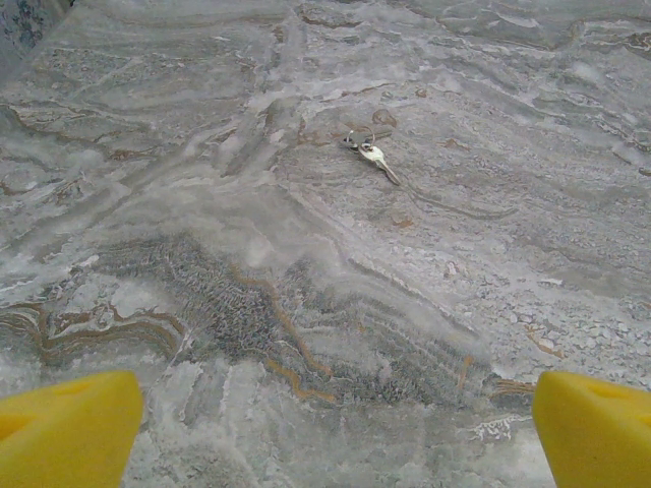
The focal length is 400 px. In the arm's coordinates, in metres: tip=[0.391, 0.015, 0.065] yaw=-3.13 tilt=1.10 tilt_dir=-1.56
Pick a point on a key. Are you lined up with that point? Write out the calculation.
Key: at (375, 155)
Spot straight below the gripper: (335, 439)
Gap right in the image ≈ 0.021 m
Gap up in the image ≈ 0.134 m
Image right, in the arm's axes = (cos(yaw), sin(yaw)) = (cos(-3.13), sin(-3.13)) = (-1.000, -0.012)
Image up, in the arm's axes = (-sin(yaw), cos(yaw)) = (0.012, -1.000)
Move = gap right × image right + gap up × image up = 0.021 × (-1.000, -0.012) + 0.134 × (0.012, -1.000) = (-0.019, -0.134) m
Goal = tip + move = (0.391, 0.015) + (-0.019, -0.134) = (0.372, -0.119) m
Length of the move = √((-0.019)² + (-0.134)²) = 0.135 m
Lined up (within 0.02 m)? 0.135 ≥ 0.02, so no
